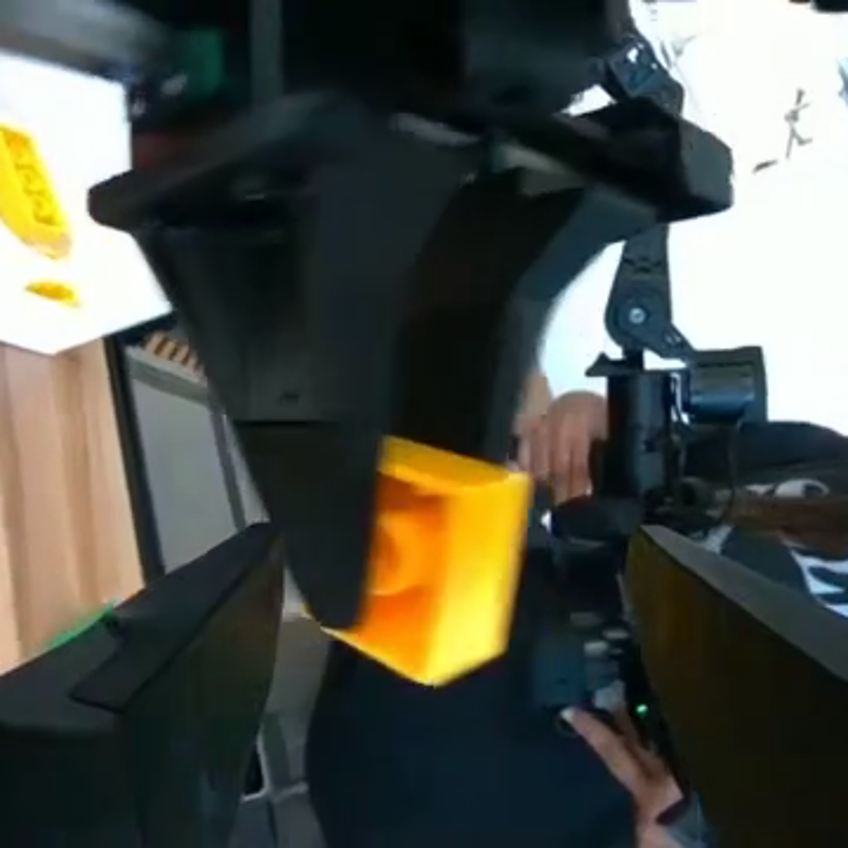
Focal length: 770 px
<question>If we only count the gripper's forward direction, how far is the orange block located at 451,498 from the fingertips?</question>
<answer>5 millimeters</answer>
